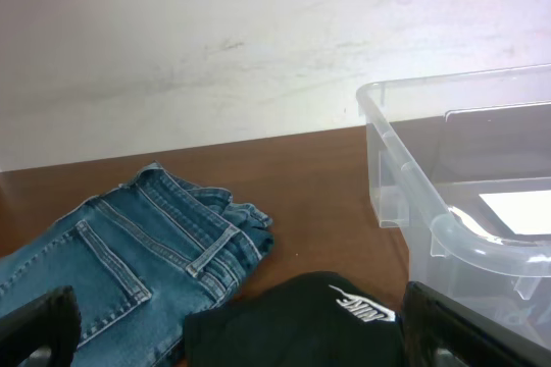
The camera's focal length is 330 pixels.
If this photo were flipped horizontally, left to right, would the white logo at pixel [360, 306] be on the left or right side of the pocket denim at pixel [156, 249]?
Left.
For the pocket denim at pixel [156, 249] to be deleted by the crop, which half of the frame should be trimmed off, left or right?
Left.
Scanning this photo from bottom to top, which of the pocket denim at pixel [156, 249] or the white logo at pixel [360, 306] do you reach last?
The pocket denim.
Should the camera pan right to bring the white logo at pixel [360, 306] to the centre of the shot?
Yes.
